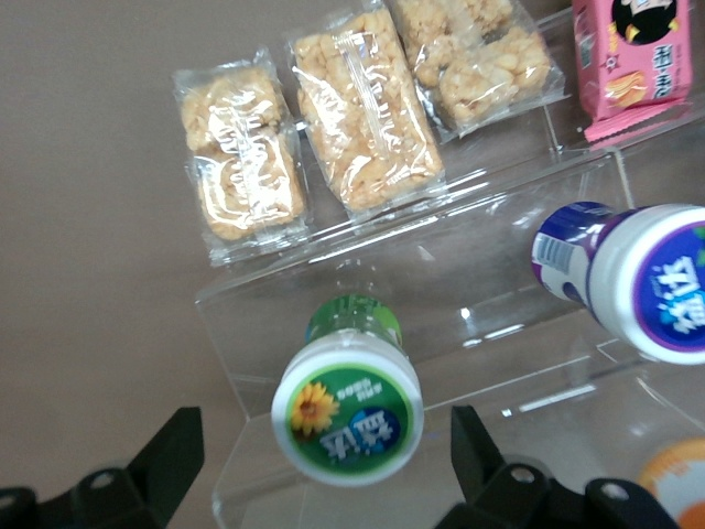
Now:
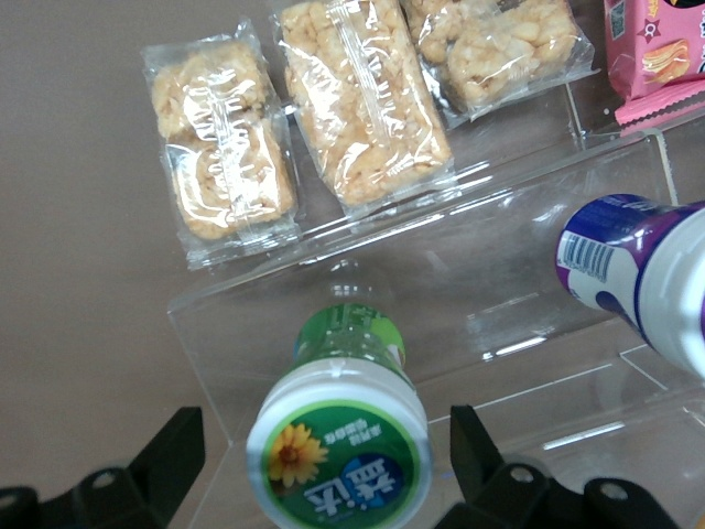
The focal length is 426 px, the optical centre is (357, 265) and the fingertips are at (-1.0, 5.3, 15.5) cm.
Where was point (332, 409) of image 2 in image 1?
[343, 371]
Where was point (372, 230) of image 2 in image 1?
[373, 232]
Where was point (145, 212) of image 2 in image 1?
[169, 216]
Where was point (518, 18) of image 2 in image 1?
[500, 50]
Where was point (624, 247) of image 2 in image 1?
[580, 244]
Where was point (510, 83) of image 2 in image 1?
[493, 105]
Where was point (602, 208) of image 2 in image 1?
[568, 213]
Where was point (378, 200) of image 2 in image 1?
[378, 205]
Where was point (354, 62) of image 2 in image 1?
[358, 86]
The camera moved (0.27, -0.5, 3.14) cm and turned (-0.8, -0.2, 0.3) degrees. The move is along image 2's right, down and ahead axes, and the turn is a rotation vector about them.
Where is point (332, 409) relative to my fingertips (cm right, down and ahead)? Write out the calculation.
Same point in image 1: (343, 371)
Lens distortion: small
Without the rotation = (343, 371) rotated by (0.8, 0.2, -0.3) degrees = (345, 365)
Disparity in y = 365 - 409 = -44 px
Pixels from centre = 365 - 265 = 100 px
Depth = (focal length * move down - pixels from centre * move ahead) / disparity = (426 * (-0.5) - 100 * 3.14) / (-44) = (-213 - 314) / (-44) = -527 / (-44) = 12.0 cm
Right of the camera = (x - centre x) * depth / focal length = (332 - 357) * 12.0 / 426 = -0.7 cm
Down from the camera = (y - centre y) * depth / focal length = (409 - 265) * 12.0 / 426 = 4.1 cm
Offset = (right, down, depth) - fingertips = (-0.7, 4.1, 12.0) - (-1.0, 5.3, 15.5) = (0.3, -1.2, -3.5) cm
Between the fingers? maybe
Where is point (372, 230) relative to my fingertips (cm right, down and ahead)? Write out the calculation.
Same point in image 1: (373, 232)
Lens distortion: small
Without the rotation = (373, 232) rotated by (0.8, 0.2, -0.3) degrees = (374, 226)
Disparity in y = 226 - 230 = -4 px, too small to triangulate
Estimated depth ≈ 26.6 cm
Right of the camera = (x - centre x) * depth / focal length = (372 - 357) * 26.6 / 426 = 0.9 cm
Down from the camera = (y - centre y) * depth / focal length = (230 - 265) * 26.6 / 426 = -2.2 cm
Offset = (right, down, depth) - fingertips = (0.9, -2.2, 26.6) - (-1.0, 5.3, 15.5) = (1.9, -7.5, 11.1) cm
Between the fingers? no
